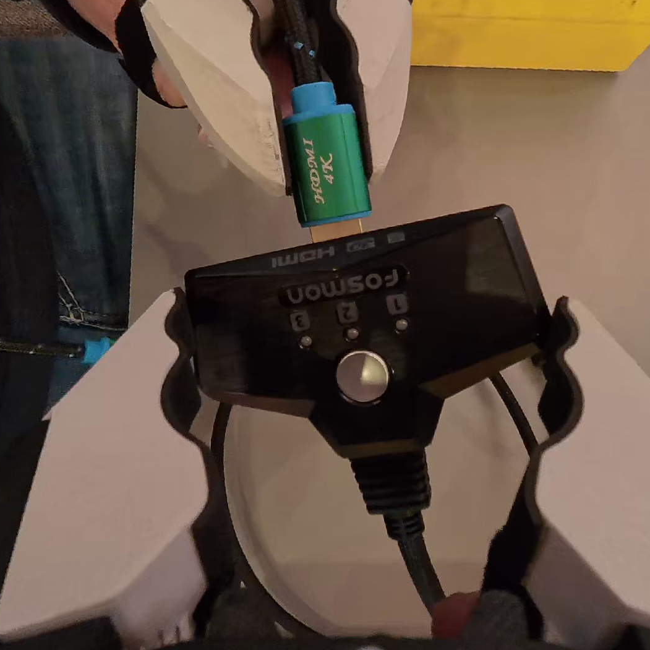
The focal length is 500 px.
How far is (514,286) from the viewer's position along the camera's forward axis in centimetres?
12.2

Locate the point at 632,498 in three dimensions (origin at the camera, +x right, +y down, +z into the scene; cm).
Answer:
(4.6, 2.6, 6.9)

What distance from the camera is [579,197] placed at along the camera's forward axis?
0.339m

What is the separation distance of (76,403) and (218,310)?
0.169ft

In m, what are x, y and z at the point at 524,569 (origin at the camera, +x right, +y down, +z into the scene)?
(0.030, 0.036, 0.070)

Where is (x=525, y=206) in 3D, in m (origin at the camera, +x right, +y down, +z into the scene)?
(0.142, -0.083, 0.339)

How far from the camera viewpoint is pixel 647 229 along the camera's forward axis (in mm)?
332

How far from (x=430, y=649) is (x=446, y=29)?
1.177ft

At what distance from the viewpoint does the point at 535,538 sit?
0.066m

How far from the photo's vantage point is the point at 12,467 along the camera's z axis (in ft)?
0.266

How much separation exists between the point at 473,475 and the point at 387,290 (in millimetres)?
220

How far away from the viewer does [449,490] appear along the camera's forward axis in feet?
0.997

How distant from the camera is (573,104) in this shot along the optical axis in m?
0.353

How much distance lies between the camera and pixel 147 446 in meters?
0.083

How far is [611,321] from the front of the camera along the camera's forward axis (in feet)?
1.050
